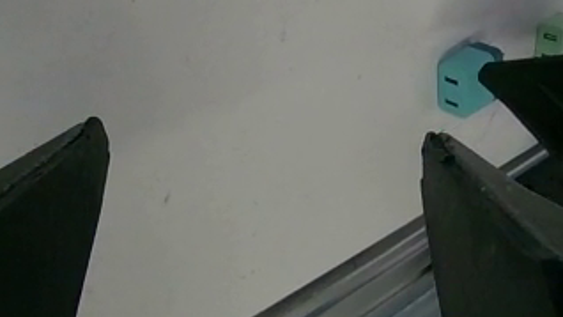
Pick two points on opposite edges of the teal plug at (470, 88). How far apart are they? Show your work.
Actual size: about 5.1 cm
Endpoints: (470, 43), (470, 114)
Size in the image = 114 - 43 = 71 px
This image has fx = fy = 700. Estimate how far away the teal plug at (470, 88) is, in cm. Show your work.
Depth = focal length * actual size / size in the image = 700 * 5.1 / 71 = 50.3 cm
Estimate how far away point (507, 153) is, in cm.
60.5
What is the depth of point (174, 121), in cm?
35.4
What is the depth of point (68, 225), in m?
0.13
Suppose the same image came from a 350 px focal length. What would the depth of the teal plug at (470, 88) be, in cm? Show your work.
Depth = focal length * actual size / size in the image = 350 * 5.1 / 71 = 25.1 cm
